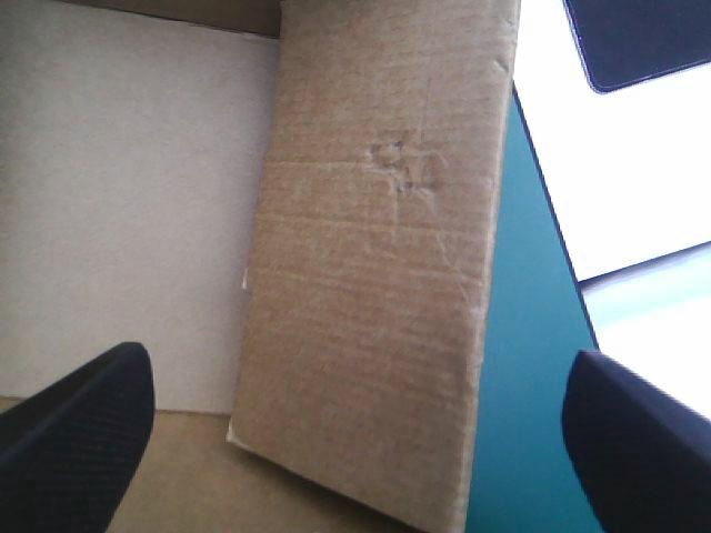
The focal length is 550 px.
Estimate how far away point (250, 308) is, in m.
0.22
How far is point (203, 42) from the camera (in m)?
0.26
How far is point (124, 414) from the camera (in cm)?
10.8
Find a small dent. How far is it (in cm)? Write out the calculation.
Position in the image: (406, 167)
Endpoints: (392, 178), (427, 146)
Apparent size = sqrt((427 - 392)**2 + (178 - 146)**2) = 47 px
True size ~ 1.6 cm
Distance = focal length * true size / apparent size = 550 * 1.6 / 47 = 18.7 cm
